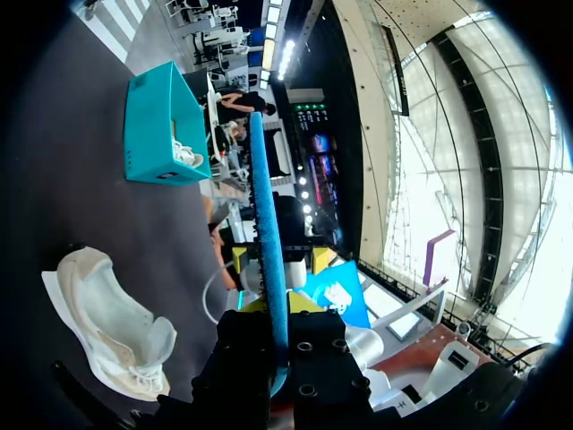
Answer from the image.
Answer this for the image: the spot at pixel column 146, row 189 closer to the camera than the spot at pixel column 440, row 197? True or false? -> true
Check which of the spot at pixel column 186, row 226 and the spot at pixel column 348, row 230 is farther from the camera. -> The spot at pixel column 348, row 230, I'd say.
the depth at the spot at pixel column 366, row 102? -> It's roughly 455.9 cm from the lens.
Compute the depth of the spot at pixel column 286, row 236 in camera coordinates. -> Around 31.3 cm.
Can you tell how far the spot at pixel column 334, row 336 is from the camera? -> The camera is 6.9 cm from the spot at pixel column 334, row 336.
